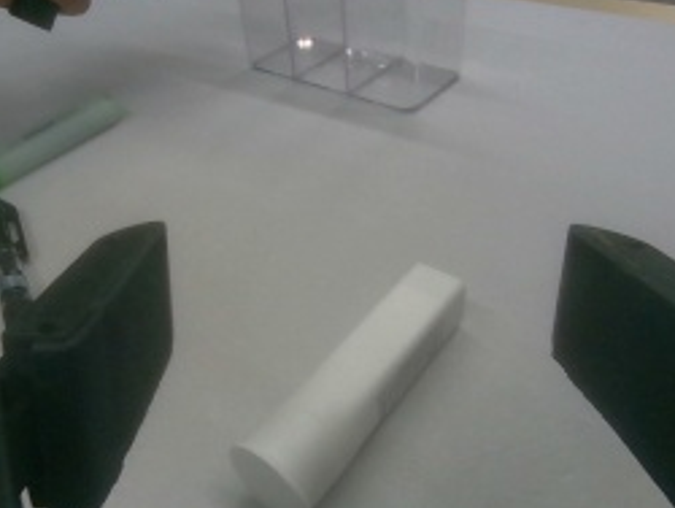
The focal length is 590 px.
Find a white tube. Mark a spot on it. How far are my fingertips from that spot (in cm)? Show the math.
Where the fingertips would meet: pixel (355, 253), depth ~ 11.2 cm
White tube: pixel (292, 458), depth ~ 14.5 cm
Ahead = object depth - fingertip depth = 14.5 - 11.2 = 3.3 cm
Right of the fingertips ~ -1.3 cm
Down from the fingertips ~ 5.3 cm
Distance = sqrt(ahead**2 + right**2 + down**2) = sqrt(3.3**2 + (-1.3)**2 + 5.3**2) = 6.4 cm
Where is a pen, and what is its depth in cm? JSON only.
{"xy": [1, 225], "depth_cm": 26.1}
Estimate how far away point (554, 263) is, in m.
0.225
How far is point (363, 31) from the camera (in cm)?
31.0
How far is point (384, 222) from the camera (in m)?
0.253
